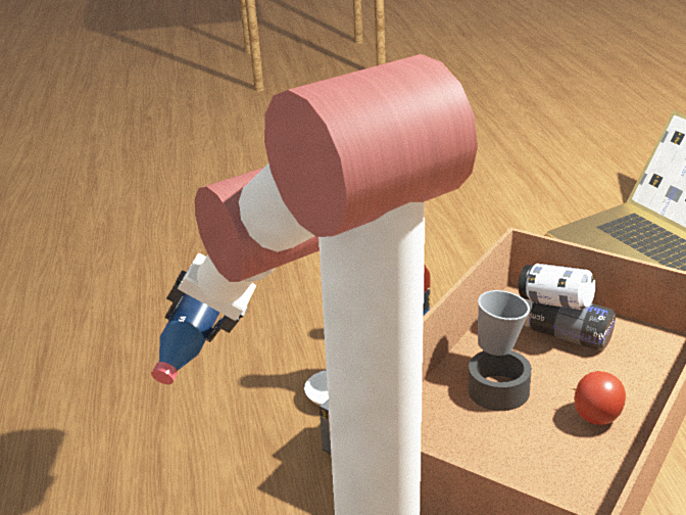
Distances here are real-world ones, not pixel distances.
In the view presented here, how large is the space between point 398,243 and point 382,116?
105mm

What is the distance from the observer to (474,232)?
184.2cm

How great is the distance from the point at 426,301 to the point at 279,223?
690mm

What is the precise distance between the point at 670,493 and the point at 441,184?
0.77 metres

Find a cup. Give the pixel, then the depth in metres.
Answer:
(498, 329), 1.350 metres

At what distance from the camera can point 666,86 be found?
2535 millimetres

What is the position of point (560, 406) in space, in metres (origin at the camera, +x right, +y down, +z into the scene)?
(0.342, 0.233, 1.349)

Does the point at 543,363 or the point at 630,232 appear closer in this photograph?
the point at 543,363

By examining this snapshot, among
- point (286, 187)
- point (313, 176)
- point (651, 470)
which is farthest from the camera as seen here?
point (651, 470)

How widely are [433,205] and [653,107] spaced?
2.808ft

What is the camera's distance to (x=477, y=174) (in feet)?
6.84

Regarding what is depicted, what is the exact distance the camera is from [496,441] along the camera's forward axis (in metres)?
1.29

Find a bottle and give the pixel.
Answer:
(183, 337)

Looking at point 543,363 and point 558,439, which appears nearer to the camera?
point 558,439

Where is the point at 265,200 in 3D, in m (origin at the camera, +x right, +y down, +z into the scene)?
(-0.070, -0.052, 0.796)

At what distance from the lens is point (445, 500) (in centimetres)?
113.4

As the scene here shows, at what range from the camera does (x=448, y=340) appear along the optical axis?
147.0 centimetres

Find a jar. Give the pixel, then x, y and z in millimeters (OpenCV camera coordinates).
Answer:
(573, 323), at (387, 111, 1444)

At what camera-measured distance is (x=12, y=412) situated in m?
1.42

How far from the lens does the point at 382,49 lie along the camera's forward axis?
264.8cm
